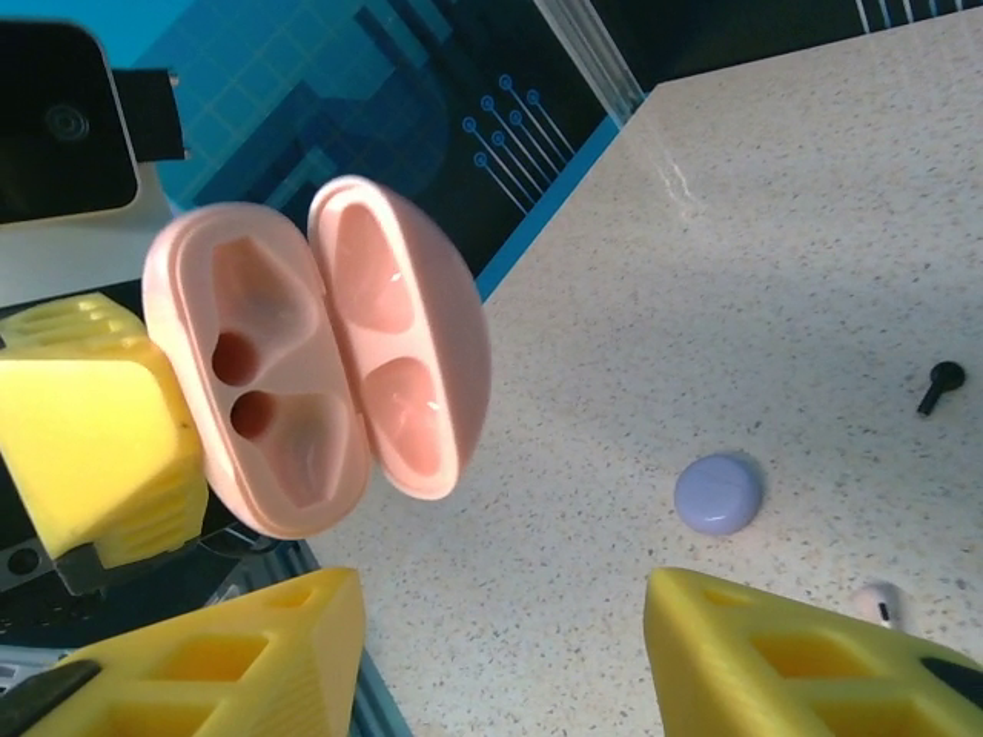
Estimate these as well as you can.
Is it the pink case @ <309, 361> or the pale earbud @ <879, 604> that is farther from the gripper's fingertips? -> The pale earbud
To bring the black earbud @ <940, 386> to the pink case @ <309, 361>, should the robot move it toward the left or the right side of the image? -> Left
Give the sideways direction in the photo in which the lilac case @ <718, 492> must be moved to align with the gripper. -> Left
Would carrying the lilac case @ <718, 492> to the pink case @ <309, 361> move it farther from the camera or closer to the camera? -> Closer
